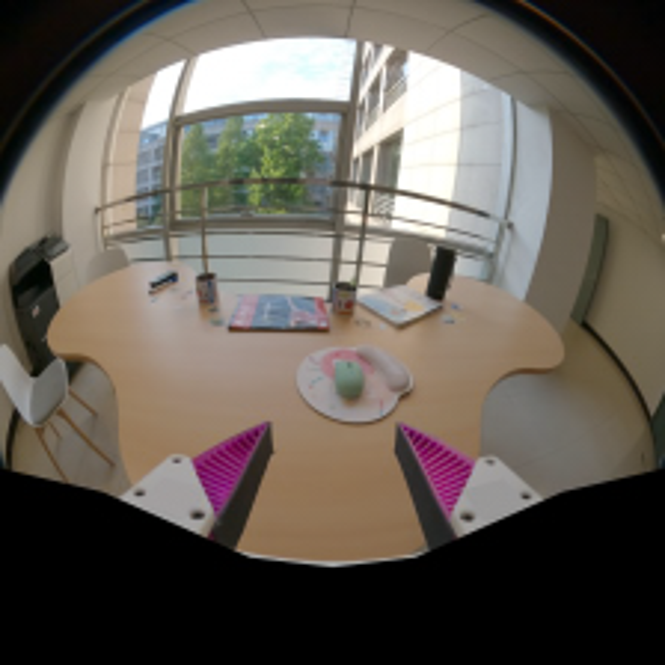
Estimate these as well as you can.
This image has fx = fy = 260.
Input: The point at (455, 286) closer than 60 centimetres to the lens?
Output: No
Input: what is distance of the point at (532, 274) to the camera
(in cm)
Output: The point at (532, 274) sits about 163.9 centimetres away.
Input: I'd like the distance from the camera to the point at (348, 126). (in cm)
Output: I'd estimate 149.4 centimetres.
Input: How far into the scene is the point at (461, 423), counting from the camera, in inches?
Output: About 18.0 inches from the camera.
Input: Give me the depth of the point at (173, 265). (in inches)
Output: It's roughly 41.9 inches from the lens.
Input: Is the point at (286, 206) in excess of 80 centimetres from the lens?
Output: Yes
